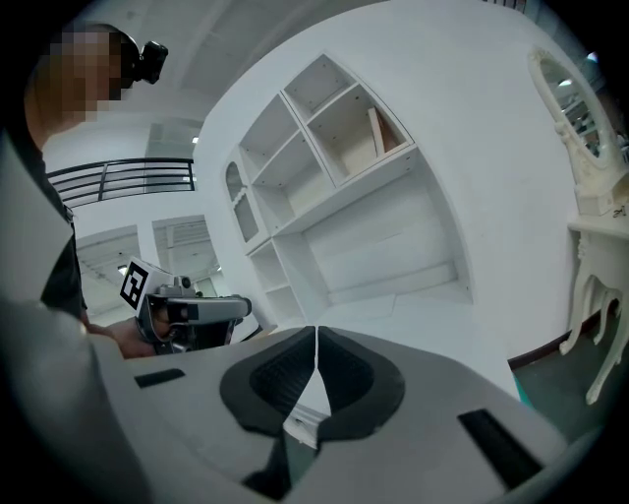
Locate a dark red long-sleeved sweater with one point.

not in the image

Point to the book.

x=376, y=131

